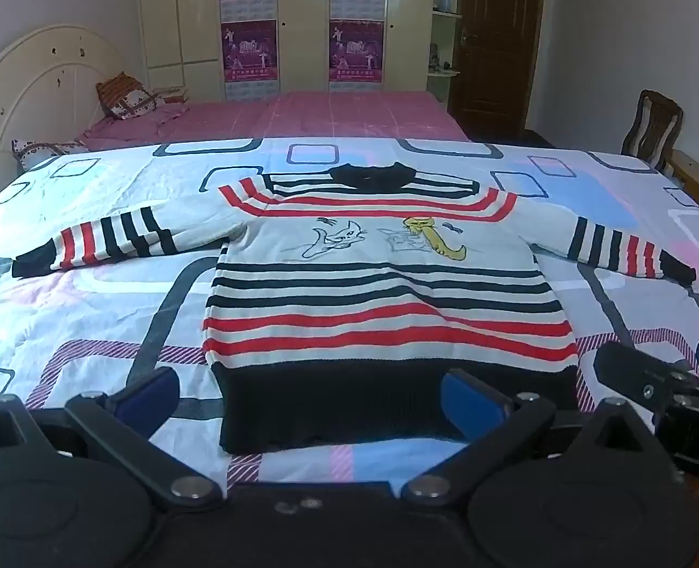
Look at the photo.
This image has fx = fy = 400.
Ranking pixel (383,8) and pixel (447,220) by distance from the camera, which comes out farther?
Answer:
Pixel (383,8) is more distant.
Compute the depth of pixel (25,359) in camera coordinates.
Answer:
Estimated at 33.0 cm.
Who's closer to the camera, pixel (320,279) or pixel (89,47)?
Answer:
It's pixel (320,279).
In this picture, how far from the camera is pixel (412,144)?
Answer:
Roughly 86.9 cm.
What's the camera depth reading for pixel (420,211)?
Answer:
It's roughly 61.9 cm from the lens.
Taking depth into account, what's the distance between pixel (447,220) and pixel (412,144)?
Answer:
34.2 cm
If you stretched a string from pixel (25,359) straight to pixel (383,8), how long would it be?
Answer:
Roughly 286.5 cm in a straight line.
